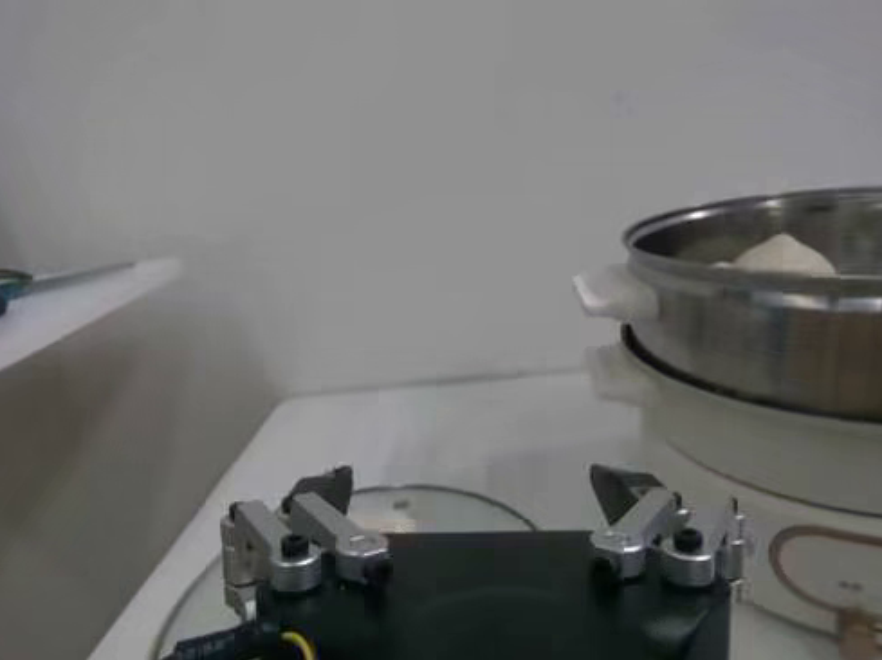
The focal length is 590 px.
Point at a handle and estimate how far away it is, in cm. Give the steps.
Location: (614, 293)
Endpoints: (582, 300), (649, 288)
Apparent size = √((649 − 582)² + (300 − 288)²) = 68 px
True size ≈ 4.2 cm
Distance = focal length × true size ÷ apparent size = 590 × 4.2 ÷ 68 = 36.4 cm
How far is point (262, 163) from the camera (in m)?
0.691
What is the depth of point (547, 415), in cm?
64.9
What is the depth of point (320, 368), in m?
0.772
